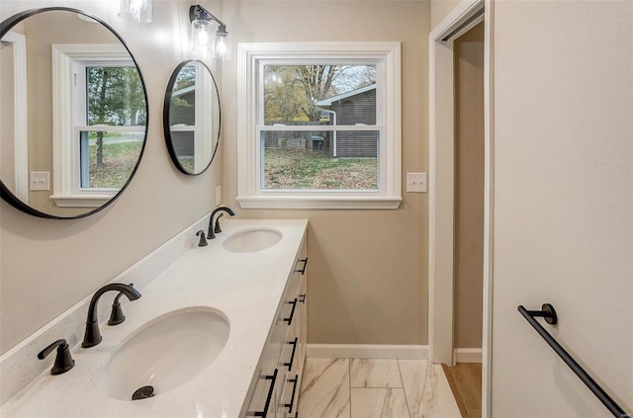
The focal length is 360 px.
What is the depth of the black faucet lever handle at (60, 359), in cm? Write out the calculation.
Edge pixels: (38, 359), (66, 340)
True size ≈ 8.0 cm
Size in pixels = √((66 − 38)² + (359 − 340)²) = 34 px
Depth = focal length × true size ÷ size in pixels = 360 × 8.0 ÷ 34 = 84.7 cm
